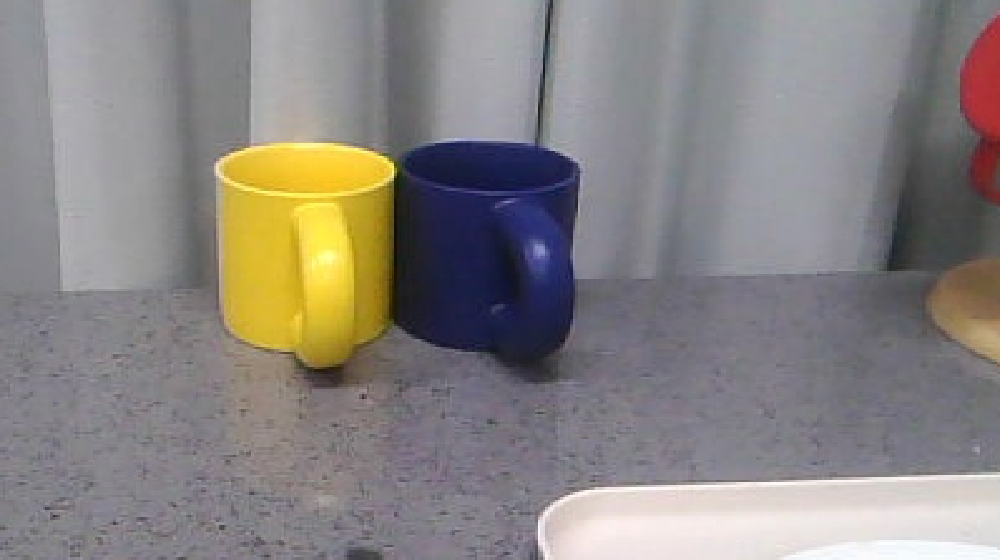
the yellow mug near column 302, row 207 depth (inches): 22.2
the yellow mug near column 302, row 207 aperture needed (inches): 3.3
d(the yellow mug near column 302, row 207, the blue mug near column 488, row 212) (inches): 3.4
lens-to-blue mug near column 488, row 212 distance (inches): 22.3
